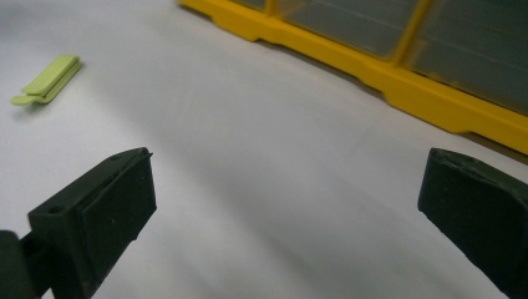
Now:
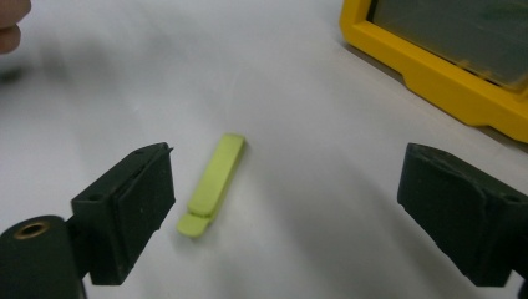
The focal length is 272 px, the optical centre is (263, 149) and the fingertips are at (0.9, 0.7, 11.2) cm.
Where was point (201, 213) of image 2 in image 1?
[31, 92]
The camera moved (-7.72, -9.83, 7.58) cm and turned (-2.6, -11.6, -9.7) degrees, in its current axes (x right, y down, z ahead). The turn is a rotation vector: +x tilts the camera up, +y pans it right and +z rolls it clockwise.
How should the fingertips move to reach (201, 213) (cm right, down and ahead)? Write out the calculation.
Match in image 1: (31, 92)
Lens distortion: small
With the camera's turn undone = (31, 92) rotated by (2.6, 11.6, 9.7) degrees = (122, 58)
Shift in y = 58 − 213 = -155 px
Pixels from centre = 58 − 149 = -91 px
Depth = (focal length × move down − pixels from centre × move ahead) ÷ shift = (272 × (-9.83) − (-91) × 7.58) ÷ (-155) = (-2673.76 − (-689.78)) ÷ (-155) = -1983.98 ÷ (-155) = 12.8 cm
Right of the camera = (x − centre x) × depth ÷ focal length = (201 − 263) × 12.8 ÷ 272 = -2.9 cm
Down from the camera = (y − centre y) × depth ÷ focal length = (213 − 149) × 12.8 ÷ 272 = 3.0 cm
Offset = (right, down, depth) − fingertips = (-2.9, 3.0, 12.8) − (0.9, 0.7, 11.2) = (-3.8, 2.3, 1.6) cm
Between the fingers? no
